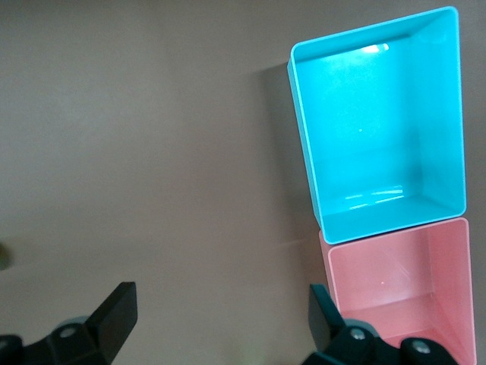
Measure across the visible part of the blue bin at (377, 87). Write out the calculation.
Actual span ≈ 32.2 cm
Opposite edges: (370, 26), (407, 227)
Apparent span = √((407 - 370)² + (227 - 26)²) = 204 px
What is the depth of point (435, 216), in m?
0.495
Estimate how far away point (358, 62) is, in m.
0.517
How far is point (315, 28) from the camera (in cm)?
50.3
